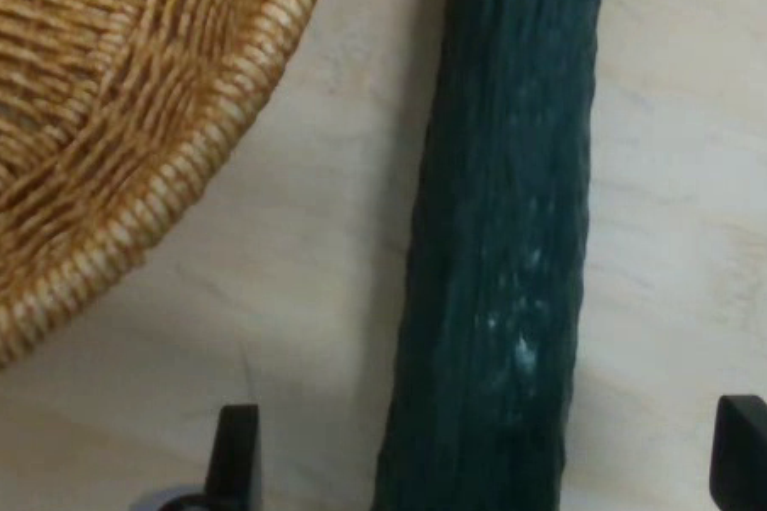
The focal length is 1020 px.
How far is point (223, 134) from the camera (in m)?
0.178
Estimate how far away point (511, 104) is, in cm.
22.5
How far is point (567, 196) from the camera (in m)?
0.224
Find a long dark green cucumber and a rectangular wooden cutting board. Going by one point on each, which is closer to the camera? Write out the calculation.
Long dark green cucumber: pixel (501, 247), depth ≈ 21.9 cm
Rectangular wooden cutting board: pixel (723, 196), depth ≈ 25.7 cm
Depths: 21.9 < 25.7
Answer: long dark green cucumber
